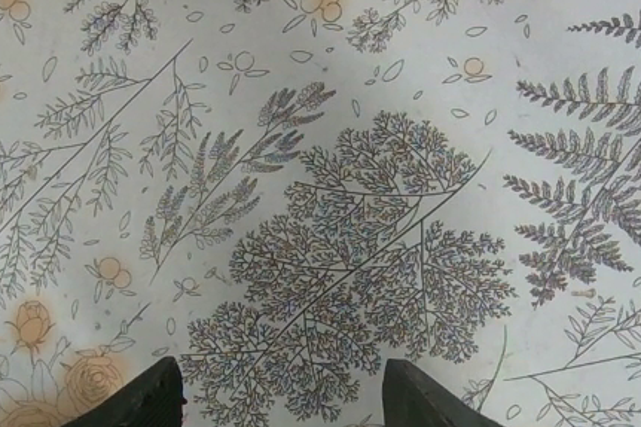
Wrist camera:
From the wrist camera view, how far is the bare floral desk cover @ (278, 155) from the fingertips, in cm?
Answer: 14.6
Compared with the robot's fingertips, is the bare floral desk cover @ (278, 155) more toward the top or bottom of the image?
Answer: top
